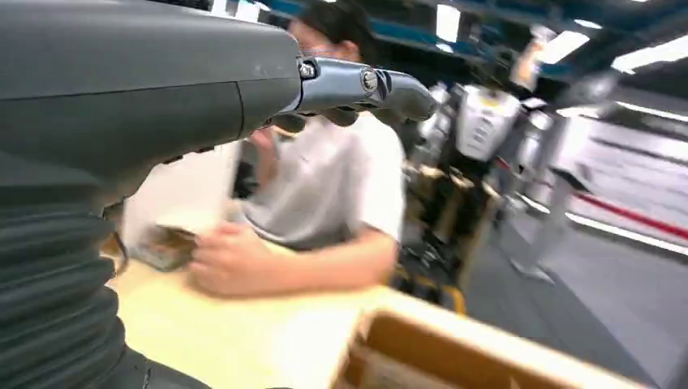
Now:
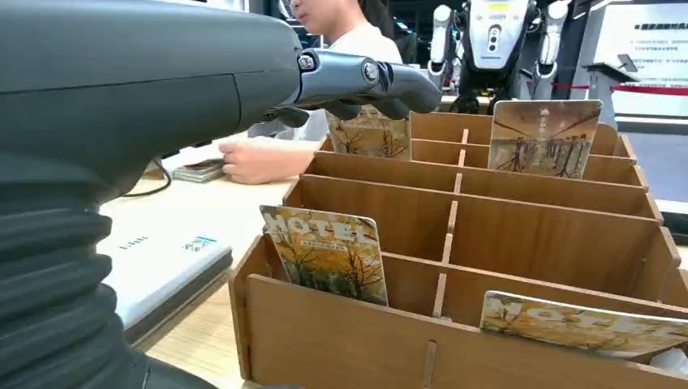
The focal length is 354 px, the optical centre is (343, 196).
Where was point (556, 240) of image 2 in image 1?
out of view
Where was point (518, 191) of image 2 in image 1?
out of view
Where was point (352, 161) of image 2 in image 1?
out of view
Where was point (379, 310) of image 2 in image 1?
out of view
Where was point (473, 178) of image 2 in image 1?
out of view
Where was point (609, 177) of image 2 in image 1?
out of view
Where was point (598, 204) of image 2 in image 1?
out of view
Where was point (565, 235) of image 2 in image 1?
out of view
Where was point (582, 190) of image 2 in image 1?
out of view
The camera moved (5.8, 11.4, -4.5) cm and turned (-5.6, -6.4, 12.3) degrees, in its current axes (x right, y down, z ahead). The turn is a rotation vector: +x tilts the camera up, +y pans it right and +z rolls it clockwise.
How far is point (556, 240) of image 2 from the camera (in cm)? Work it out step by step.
In image 1: out of view, so can't triangulate
Estimated depth: about 19.5 cm
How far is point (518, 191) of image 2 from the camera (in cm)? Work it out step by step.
In image 1: out of view, so can't triangulate
Estimated depth: about 21.5 cm
